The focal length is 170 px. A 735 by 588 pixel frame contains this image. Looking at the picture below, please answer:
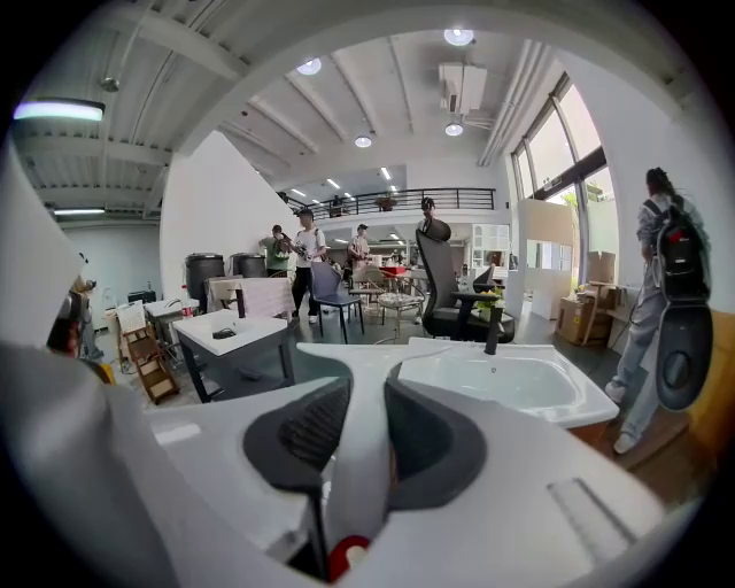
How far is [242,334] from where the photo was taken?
0.705m

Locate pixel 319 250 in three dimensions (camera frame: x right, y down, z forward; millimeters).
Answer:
(-643, -566, 2216)

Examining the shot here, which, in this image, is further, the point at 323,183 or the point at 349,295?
the point at 323,183

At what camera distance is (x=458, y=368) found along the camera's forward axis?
51.2cm

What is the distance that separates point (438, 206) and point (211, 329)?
676.2 cm

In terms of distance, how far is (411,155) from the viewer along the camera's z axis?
5223 mm

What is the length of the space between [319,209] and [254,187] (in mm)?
3881

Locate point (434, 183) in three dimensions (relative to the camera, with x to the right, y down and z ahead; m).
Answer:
(2.376, -3.966, 5.390)

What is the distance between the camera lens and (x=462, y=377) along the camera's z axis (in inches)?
19.22

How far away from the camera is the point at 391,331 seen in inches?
81.36

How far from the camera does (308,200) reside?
683.6 centimetres

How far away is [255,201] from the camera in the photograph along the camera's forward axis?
3.149m

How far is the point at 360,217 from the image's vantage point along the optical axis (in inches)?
244.52

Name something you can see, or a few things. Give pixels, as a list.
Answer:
- white handle (368, 414)

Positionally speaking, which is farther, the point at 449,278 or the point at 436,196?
the point at 436,196

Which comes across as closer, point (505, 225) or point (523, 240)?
point (523, 240)

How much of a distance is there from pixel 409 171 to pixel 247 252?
231.58 inches

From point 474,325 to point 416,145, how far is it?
7.012 metres
